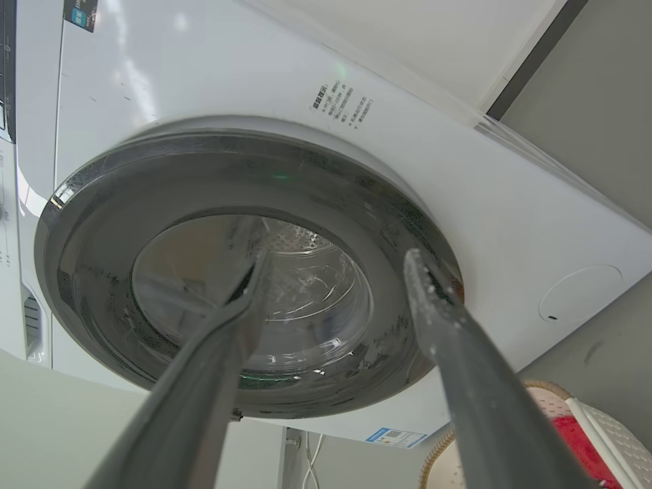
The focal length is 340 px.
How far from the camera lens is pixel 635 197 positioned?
0.50 metres

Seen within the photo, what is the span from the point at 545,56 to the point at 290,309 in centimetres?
87.0

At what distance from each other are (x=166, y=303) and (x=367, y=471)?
0.78 metres

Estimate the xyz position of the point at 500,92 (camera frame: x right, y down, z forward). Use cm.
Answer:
(45.9, -40.0, 86.2)

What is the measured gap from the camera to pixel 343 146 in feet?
1.00

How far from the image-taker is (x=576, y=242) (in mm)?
392

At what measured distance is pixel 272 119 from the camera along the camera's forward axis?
0.30m

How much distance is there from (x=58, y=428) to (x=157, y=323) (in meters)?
0.70

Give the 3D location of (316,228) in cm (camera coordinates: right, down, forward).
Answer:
(-0.9, -1.7, 34.3)

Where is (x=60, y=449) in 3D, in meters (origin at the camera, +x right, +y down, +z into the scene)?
(-0.675, 0.522, 0.845)

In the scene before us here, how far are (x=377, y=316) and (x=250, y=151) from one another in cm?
26.6

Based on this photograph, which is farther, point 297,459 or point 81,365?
point 297,459

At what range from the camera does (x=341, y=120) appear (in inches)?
11.85

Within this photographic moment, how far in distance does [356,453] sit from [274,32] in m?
1.09

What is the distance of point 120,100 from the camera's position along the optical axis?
0.960 ft

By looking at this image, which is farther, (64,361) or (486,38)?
(486,38)

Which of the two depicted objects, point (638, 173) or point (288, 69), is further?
point (638, 173)

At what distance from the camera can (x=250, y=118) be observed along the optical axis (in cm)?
29.5

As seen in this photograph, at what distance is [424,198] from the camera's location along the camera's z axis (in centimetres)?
35.0

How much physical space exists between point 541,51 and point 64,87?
0.97 metres

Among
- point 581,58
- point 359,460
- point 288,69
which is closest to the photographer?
point 288,69

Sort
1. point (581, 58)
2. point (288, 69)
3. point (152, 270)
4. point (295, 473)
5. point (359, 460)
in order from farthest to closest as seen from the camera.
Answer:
point (295, 473) → point (359, 460) → point (581, 58) → point (152, 270) → point (288, 69)

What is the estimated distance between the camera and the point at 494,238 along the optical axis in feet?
1.26
